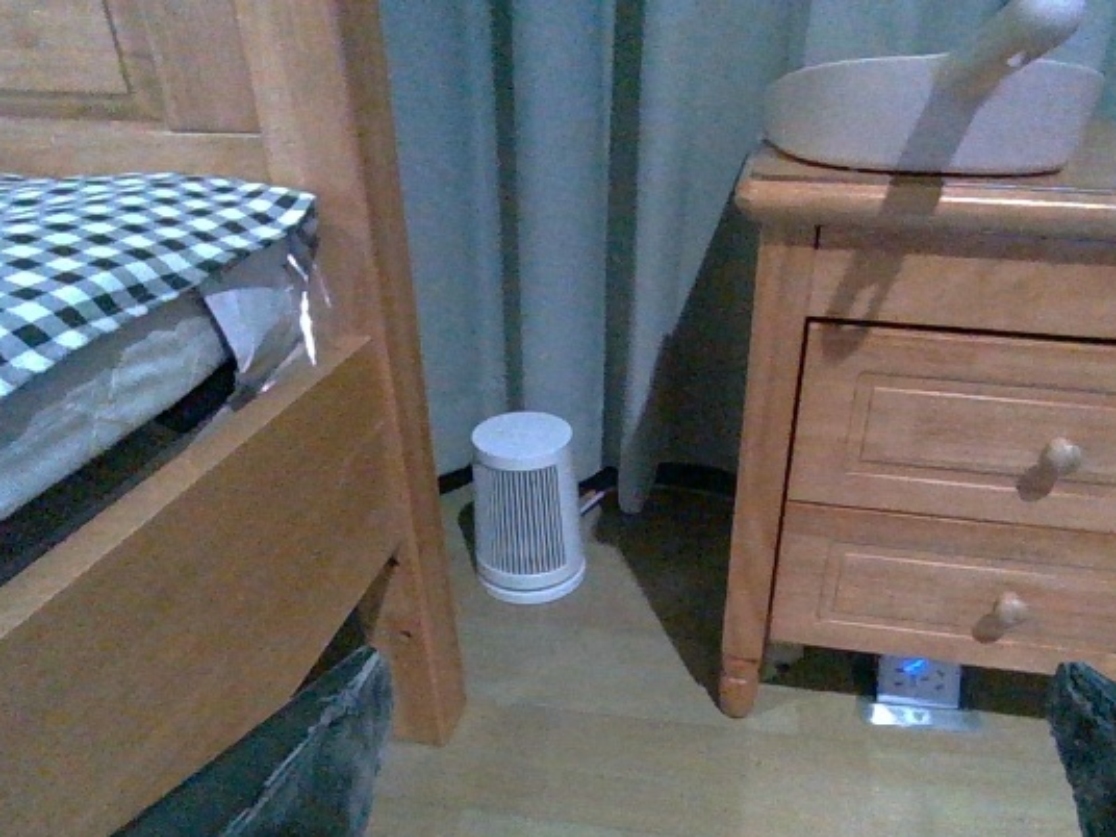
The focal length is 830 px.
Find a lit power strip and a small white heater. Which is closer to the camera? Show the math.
Lit power strip: at (919, 677), depth ~ 78.1 cm
Small white heater: at (525, 506), depth ~ 90.1 cm
Comparison: 78.1 < 90.1
Closer: lit power strip
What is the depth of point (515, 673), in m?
0.838
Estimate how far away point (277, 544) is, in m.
0.445
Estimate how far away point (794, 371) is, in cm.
58.0
